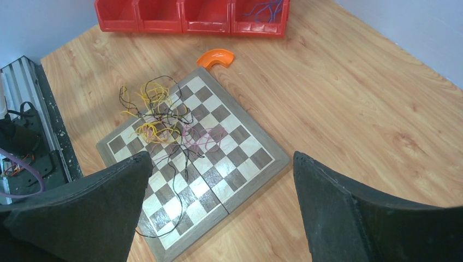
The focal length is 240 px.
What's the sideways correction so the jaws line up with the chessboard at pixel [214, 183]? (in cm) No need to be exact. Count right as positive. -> -2
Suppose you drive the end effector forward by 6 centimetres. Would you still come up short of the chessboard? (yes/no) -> yes
